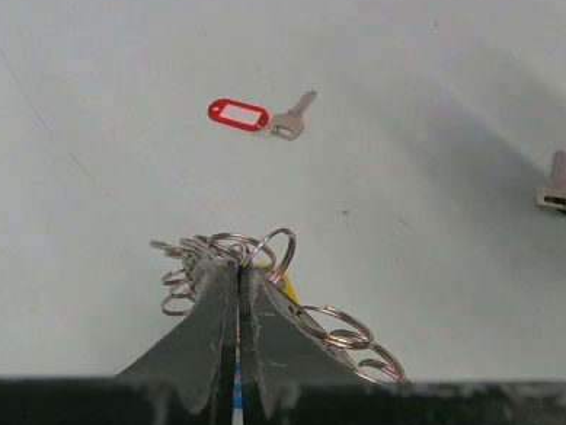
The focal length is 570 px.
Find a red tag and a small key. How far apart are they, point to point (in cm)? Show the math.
Red tag: pixel (239, 115), depth ≈ 42.8 cm
Small key: pixel (288, 124), depth ≈ 42.2 cm
Offset in the image plane ≈ 3.8 cm
Depth offset = 42.8 − 42.2 = 0.6 cm
Distance = √(offset in the image plane² + depth offset²) = √(3.8² + 0.6²) = 3.8 cm
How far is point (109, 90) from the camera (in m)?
0.460
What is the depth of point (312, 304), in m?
0.336
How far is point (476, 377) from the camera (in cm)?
30.3
